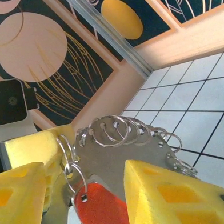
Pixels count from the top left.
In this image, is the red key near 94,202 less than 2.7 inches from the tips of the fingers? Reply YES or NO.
YES.
